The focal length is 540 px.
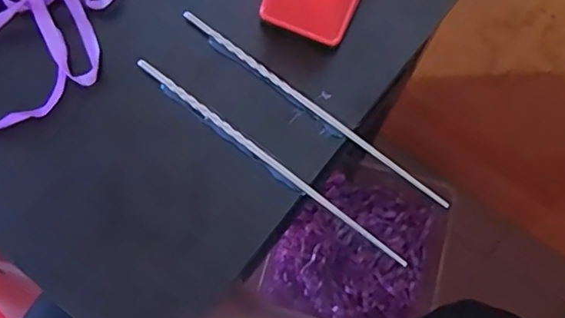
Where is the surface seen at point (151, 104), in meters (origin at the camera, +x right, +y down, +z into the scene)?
(-0.090, -0.037, 0.374)

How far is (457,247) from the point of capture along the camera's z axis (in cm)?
104.7

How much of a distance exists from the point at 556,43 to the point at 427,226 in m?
0.48

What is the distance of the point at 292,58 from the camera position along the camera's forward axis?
0.40 m

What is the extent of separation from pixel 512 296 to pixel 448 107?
43.6 centimetres

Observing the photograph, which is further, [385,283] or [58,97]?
[385,283]

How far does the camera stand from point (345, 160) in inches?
41.71

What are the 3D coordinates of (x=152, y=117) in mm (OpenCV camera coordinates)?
(-89, -29, 372)

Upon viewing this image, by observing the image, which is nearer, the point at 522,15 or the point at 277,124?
the point at 277,124

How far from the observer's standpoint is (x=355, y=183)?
1068 millimetres

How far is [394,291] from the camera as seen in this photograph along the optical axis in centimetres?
98.4

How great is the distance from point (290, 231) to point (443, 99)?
373 mm

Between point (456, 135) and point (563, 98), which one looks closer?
point (563, 98)

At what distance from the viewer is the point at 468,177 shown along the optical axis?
0.98 metres

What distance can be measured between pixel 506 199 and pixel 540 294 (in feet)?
0.72

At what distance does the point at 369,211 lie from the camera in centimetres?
102.2

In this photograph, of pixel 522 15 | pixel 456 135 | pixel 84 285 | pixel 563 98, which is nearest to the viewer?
pixel 84 285

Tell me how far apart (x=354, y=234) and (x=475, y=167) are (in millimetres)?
243

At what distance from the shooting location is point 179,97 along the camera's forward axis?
1.217 ft

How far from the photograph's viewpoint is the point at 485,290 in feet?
3.53

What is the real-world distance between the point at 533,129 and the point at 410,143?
20.9cm

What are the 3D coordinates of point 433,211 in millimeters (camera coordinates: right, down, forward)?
(292, 102, 1057)

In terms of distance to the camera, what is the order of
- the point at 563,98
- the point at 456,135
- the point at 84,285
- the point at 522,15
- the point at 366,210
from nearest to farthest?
the point at 84,285
the point at 522,15
the point at 563,98
the point at 456,135
the point at 366,210
